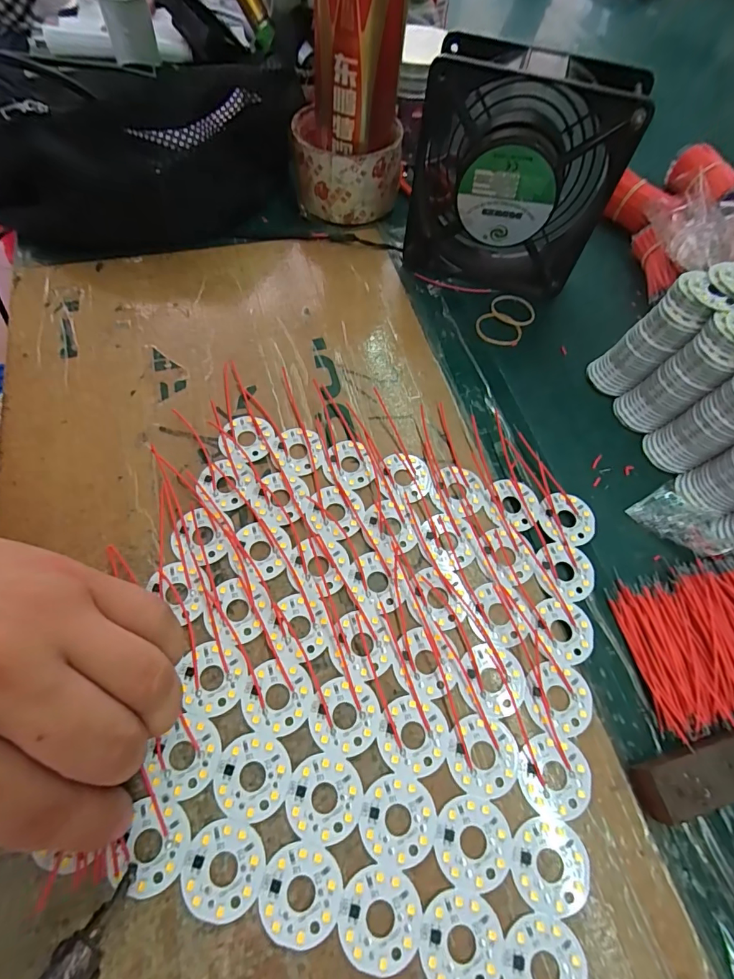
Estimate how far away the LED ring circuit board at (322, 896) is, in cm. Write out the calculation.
Endpoints: (300, 841), (300, 952)
Physical size ≈ 4.1 cm
Size in the image = 952 - 841 = 111 px
Focal length ≈ 450 px
Depth = focal length * physical size / size in the image = 450 * 4.1 / 111 = 16.6 cm
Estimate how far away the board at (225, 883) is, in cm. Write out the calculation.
Endpoints: (223, 818), (223, 925)
Physical size ≈ 4.0 cm
Size in the image = 925 - 818 = 107 px
Depth = focal length * physical size / size in the image = 450 * 4.0 / 107 = 16.8 cm
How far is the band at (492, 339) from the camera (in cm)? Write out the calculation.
Endpoints: (475, 330), (522, 330)
Physical size ≈ 3.3 cm
Size in the image = 522 - 475 = 47 px
Depth = focal length * physical size / size in the image = 450 * 3.3 / 47 = 31.6 cm
